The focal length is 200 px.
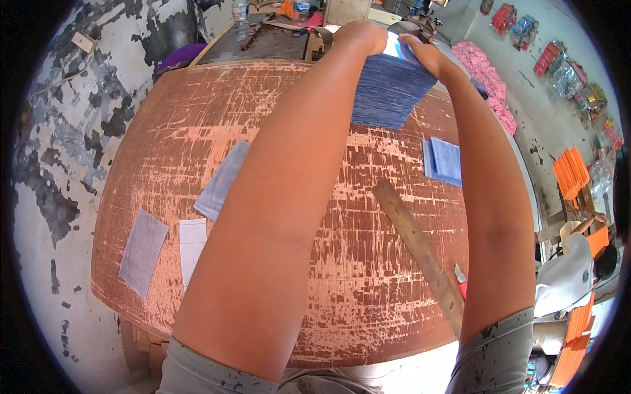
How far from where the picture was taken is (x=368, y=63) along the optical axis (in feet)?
0.94

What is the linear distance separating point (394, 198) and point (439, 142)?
0.21m

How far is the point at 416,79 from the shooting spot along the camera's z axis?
0.31m

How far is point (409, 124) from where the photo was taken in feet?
1.55

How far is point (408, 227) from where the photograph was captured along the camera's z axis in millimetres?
366

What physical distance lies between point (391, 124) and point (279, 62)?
39.4 cm

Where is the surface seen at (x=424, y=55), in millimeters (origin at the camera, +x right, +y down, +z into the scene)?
(181, -245, 255)

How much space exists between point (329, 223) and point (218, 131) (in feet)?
1.04

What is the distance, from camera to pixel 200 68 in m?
0.49

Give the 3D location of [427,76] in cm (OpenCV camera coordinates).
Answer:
(20.0, -22.3, 29.2)

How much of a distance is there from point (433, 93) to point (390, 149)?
0.36 meters

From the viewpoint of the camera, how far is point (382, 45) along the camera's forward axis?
24.7cm

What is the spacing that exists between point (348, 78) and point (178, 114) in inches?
18.75

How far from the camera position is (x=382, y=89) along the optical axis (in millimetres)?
347

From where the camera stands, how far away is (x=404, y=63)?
10.73 inches

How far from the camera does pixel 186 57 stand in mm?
657

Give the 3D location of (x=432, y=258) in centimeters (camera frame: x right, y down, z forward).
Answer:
(22.2, 12.6, 34.7)

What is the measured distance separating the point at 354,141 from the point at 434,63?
9.42 inches
